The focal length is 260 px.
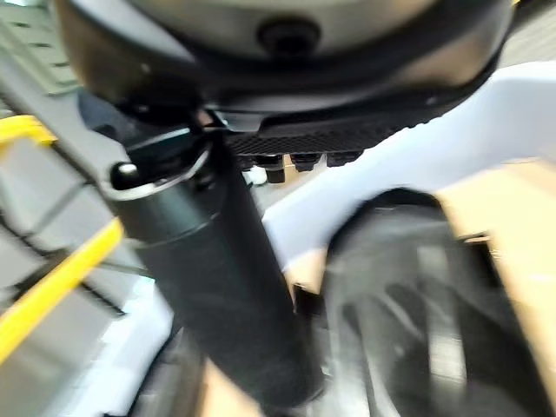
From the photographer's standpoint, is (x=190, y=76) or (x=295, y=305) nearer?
(x=190, y=76)

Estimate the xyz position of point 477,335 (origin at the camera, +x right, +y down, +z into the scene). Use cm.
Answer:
(12.2, 7.4, 16.0)

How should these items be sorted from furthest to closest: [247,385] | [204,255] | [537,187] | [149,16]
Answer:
1. [537,187]
2. [247,385]
3. [204,255]
4. [149,16]

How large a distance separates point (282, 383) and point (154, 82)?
10.0 centimetres

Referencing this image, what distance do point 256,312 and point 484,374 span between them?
0.488 feet

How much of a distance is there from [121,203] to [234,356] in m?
0.057

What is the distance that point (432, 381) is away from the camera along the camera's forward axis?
0.157m

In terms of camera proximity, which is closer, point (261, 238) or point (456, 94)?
point (456, 94)

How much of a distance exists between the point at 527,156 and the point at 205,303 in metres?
0.319

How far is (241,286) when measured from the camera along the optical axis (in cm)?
7.0

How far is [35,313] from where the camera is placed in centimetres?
53.7

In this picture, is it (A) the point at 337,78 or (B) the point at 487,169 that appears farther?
(B) the point at 487,169

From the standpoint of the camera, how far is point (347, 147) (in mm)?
70

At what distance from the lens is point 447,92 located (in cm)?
5.0

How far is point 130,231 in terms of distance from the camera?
0.196 ft

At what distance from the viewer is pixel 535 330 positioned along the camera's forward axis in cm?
15.4

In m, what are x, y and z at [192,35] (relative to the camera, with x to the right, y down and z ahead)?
(-0.013, -0.028, 0.041)

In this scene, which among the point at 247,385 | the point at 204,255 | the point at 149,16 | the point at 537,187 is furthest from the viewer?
the point at 537,187

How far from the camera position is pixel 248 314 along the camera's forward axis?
7.5cm

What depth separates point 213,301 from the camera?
0.070 m

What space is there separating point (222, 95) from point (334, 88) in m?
0.021

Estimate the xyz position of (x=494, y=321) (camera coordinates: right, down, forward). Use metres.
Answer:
(0.135, 0.066, 0.163)
